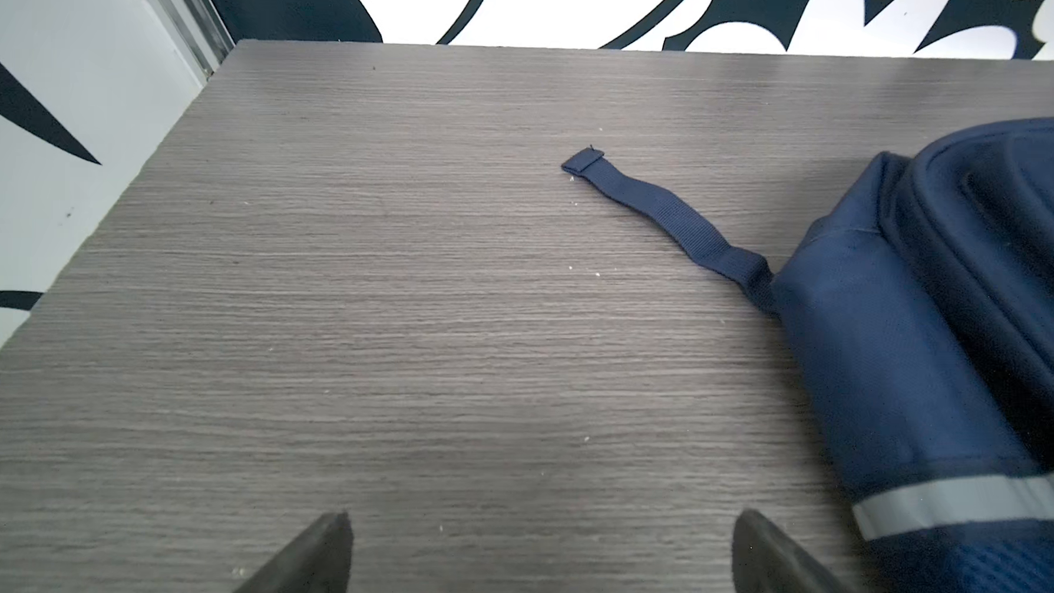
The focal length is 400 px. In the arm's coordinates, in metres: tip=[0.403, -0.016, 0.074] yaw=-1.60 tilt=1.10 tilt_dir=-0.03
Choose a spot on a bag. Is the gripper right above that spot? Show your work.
Bag: at (928, 293)
Spot straight below the gripper: (528, 571)
Gap right in the picture: about 0.151 m
Gap up in the picture: about 0.077 m
Picture right, in the arm's axes = (cos(yaw), sin(yaw)) = (cos(-1.60), sin(-1.60)) = (-0.029, -1.000)
Picture up, in the arm's axes = (-sin(yaw), cos(yaw)) = (1.000, -0.029)
Move = gap right * picture right + gap up * picture up = 0.151 * (-0.029, -1.000) + 0.077 * (1.000, -0.029) = (0.073, -0.153) m
Goal = tip + move = (0.403, -0.016) + (0.073, -0.153) = (0.476, -0.169) m
Distance to move = sqrt(0.073^2 + (-0.153)^2) = 0.170 m
Lined up (within 0.02 m)? 0.170 >= 0.02, so no
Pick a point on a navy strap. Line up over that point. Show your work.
Navy strap: at (732, 262)
Spot straight below the gripper: (528, 571)
Gap right in the picture: about 0.110 m
Gap up in the picture: about 0.131 m
Picture right, in the arm's axes = (cos(yaw), sin(yaw)) = (cos(-1.60), sin(-1.60)) = (-0.029, -1.000)
Picture up, in the arm's axes = (-sin(yaw), cos(yaw)) = (1.000, -0.029)
Move = gap right * picture right + gap up * picture up = 0.110 * (-0.029, -1.000) + 0.131 * (1.000, -0.029) = (0.128, -0.114) m
Goal = tip + move = (0.403, -0.016) + (0.128, -0.114) = (0.531, -0.130) m
Distance to move = sqrt(0.128^2 + (-0.114)^2) = 0.171 m
Lined up already (within 0.02 m)? 0.171 >= 0.02, so no
